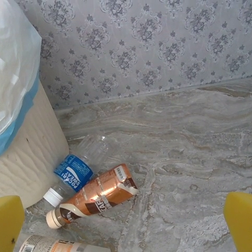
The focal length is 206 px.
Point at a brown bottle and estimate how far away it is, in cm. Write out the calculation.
Location: (95, 195)
Edge pixels: (46, 221), (132, 177)
Span in the image = sqrt((132 - 46)^2 + (221 - 177)^2) = 97 px
Real span ≈ 16.5 cm
Depth = focal length * real span / span in the image = 206 * 16.5 / 97 = 35.0 cm
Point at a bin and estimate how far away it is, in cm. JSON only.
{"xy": [0, 163], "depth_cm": 27.1}
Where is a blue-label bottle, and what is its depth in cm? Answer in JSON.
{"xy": [72, 172], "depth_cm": 36.4}
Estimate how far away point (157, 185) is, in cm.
38.8
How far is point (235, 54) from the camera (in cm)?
51.1
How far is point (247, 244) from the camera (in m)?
0.079
